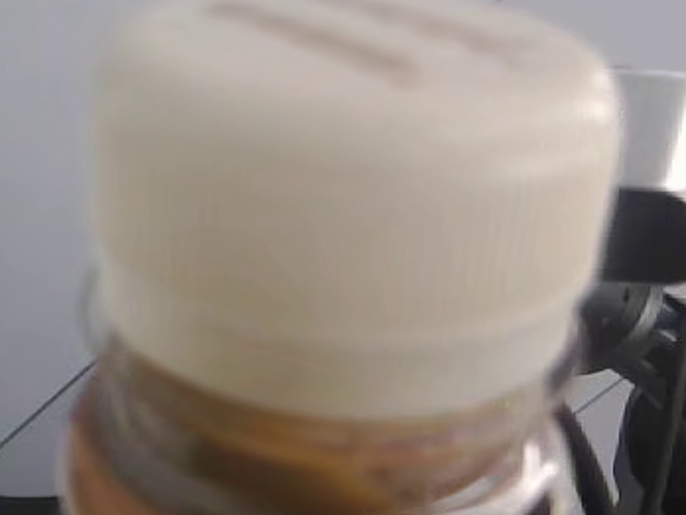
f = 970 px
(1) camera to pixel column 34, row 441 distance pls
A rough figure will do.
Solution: 929 mm.
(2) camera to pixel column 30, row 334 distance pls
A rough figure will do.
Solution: 887 mm.
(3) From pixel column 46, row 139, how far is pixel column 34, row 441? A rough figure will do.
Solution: 309 mm.
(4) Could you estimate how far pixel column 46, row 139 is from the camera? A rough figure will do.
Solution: 814 mm.
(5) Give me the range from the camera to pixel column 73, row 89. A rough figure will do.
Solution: 804 mm.
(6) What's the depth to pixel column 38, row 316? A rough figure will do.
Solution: 881 mm.
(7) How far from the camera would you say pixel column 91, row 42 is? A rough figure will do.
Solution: 793 mm.
